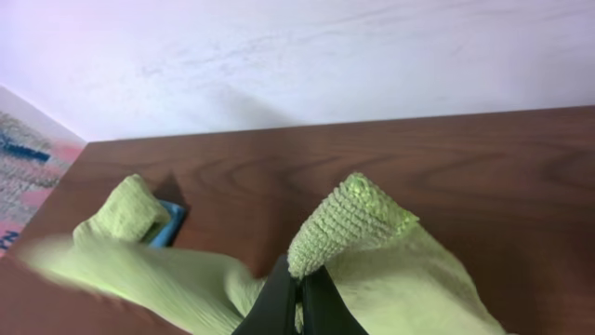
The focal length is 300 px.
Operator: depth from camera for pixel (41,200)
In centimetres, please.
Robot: 96.9
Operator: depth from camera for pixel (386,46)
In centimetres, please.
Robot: 37.3
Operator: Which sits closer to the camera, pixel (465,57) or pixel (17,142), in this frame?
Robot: pixel (465,57)
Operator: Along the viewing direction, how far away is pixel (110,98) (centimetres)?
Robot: 70.7
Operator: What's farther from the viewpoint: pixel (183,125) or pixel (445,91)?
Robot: pixel (183,125)
